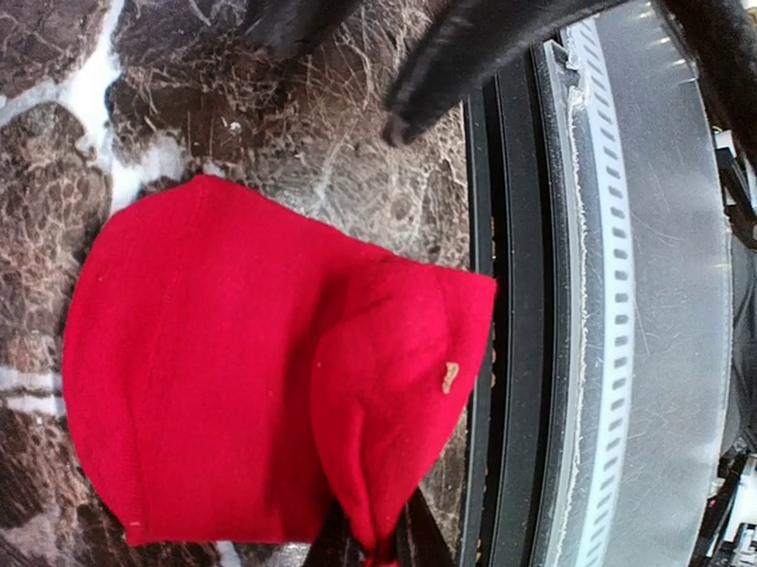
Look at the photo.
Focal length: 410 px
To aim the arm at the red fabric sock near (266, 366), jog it two centimetres to the left and three centimetres up.
